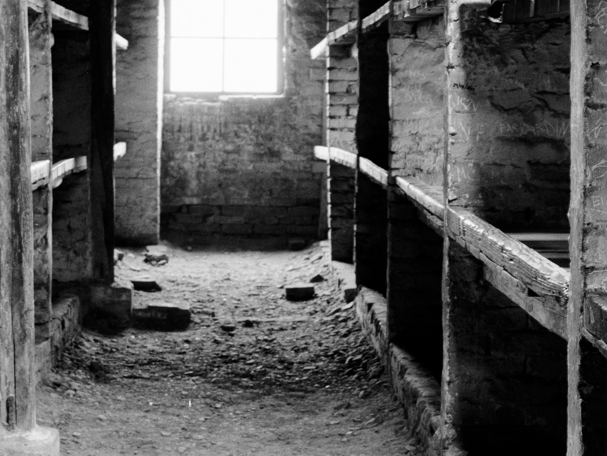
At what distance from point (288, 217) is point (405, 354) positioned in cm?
599

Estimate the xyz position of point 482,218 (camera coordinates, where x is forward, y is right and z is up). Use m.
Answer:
(4.54, 0.67, 0.04)

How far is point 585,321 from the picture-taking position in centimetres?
269

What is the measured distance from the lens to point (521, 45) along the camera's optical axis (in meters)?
4.51

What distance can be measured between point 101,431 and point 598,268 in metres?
3.74

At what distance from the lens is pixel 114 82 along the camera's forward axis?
8215 millimetres

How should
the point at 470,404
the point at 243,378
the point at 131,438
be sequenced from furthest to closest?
1. the point at 243,378
2. the point at 131,438
3. the point at 470,404

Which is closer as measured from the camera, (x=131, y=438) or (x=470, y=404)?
(x=470, y=404)

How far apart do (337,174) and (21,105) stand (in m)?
4.77

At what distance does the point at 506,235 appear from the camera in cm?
395

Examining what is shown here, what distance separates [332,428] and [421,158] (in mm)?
1430

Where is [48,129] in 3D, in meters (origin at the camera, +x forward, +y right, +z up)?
(6.37, -1.36, 0.53)

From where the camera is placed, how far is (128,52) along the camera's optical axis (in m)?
10.7

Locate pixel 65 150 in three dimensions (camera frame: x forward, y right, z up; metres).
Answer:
(7.54, -1.50, 0.49)

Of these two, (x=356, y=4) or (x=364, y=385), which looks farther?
(x=356, y=4)

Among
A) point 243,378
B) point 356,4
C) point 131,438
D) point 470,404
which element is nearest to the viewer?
point 470,404

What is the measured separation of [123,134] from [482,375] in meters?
6.62

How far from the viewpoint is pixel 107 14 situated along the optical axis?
763 cm

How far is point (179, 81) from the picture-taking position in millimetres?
12027

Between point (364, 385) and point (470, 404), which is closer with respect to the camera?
point (470, 404)

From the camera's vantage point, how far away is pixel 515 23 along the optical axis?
14.6 feet

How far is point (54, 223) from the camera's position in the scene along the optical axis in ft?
25.6

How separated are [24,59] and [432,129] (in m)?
2.05
